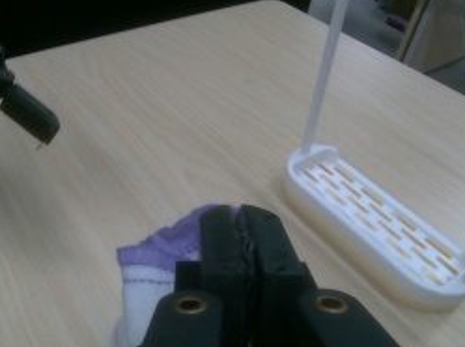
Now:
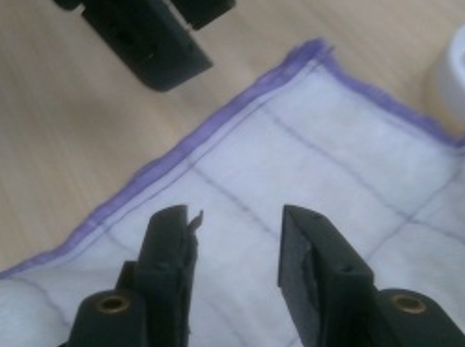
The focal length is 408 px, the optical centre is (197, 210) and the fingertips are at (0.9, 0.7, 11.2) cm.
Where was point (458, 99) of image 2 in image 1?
[298, 191]
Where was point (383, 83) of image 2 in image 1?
[261, 183]
